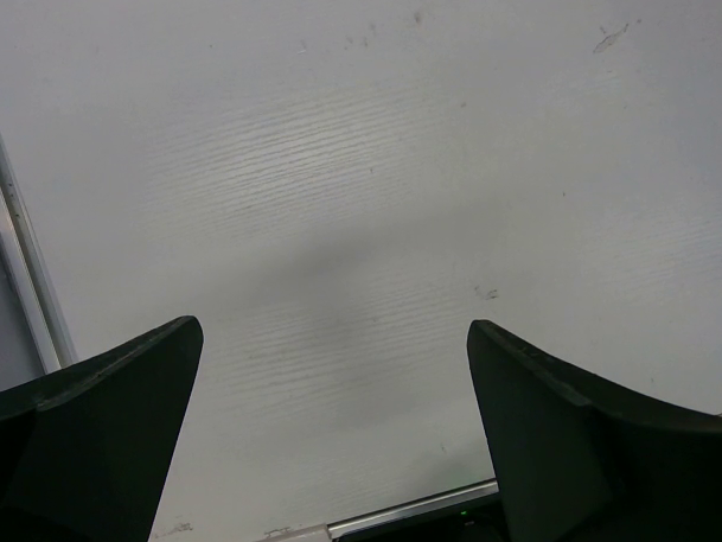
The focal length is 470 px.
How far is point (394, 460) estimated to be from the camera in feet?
1.099

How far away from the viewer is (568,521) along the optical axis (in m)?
0.085

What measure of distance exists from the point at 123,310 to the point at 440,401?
228 mm

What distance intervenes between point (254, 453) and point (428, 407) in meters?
0.128

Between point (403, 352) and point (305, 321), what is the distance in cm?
7.2

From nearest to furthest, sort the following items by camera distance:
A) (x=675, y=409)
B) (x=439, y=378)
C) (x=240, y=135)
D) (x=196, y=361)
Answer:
(x=675, y=409)
(x=196, y=361)
(x=240, y=135)
(x=439, y=378)

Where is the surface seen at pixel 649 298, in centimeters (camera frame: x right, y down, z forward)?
(20.8, 2.0, 33.6)

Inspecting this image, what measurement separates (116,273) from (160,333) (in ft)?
0.686

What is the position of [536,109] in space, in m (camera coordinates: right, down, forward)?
(0.118, -0.108, 0.313)

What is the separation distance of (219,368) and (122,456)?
0.223 meters

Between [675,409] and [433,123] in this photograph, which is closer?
[675,409]

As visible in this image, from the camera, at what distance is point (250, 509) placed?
0.330m

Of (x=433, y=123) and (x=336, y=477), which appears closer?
(x=433, y=123)

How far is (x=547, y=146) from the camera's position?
1.038ft

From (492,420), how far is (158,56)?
29.0 centimetres

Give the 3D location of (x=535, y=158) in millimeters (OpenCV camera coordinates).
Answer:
(118, -76, 317)

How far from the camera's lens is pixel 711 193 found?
330mm

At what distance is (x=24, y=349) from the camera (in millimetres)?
314

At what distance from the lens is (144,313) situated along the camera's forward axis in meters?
0.307

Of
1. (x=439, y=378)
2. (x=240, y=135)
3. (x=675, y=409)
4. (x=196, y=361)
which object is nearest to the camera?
(x=675, y=409)

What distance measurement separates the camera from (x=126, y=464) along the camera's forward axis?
100 mm

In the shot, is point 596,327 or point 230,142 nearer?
point 230,142

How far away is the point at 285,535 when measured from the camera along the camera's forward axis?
0.335 m
